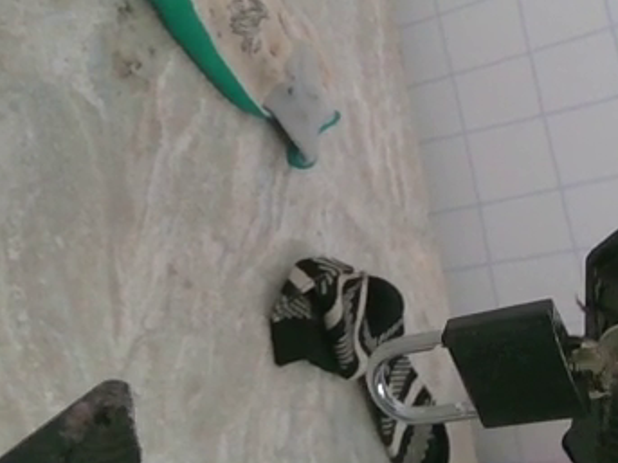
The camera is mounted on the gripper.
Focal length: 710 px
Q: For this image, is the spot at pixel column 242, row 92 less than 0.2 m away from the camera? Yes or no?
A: no
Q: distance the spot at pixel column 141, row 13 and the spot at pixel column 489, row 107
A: about 45.8 cm
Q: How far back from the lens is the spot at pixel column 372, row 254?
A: about 56.6 cm
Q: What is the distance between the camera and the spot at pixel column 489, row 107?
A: about 74.1 cm
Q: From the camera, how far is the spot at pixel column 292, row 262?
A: about 46.7 cm
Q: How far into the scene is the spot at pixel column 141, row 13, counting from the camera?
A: about 38.3 cm
